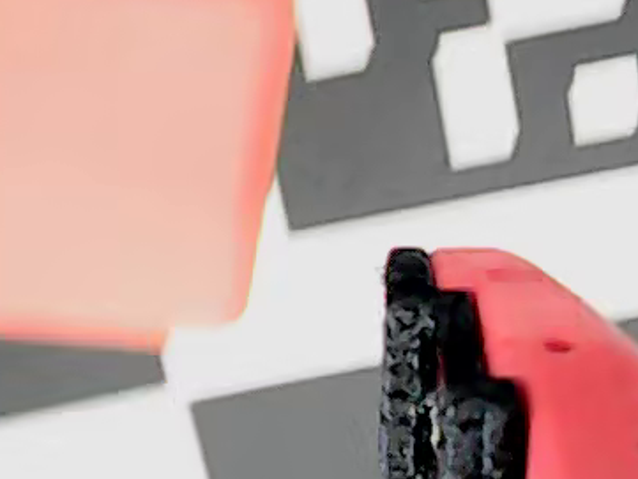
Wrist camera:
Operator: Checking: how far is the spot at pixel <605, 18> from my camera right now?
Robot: Looks like 3.7 in.
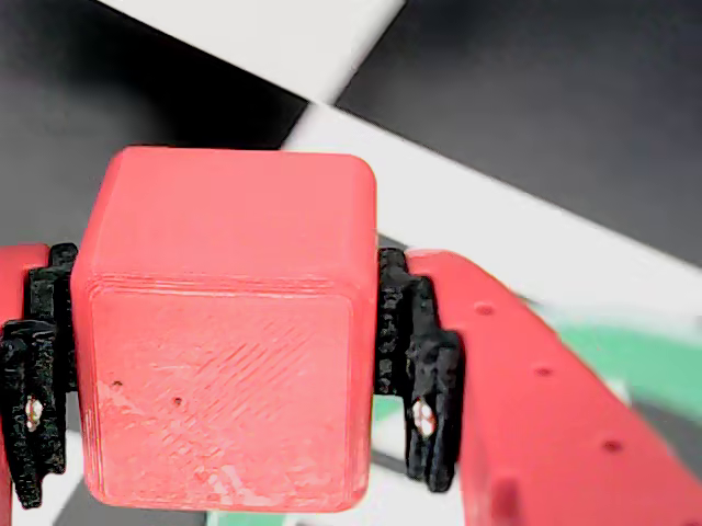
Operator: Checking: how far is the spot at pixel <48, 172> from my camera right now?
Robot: Looks like 2.5 in.
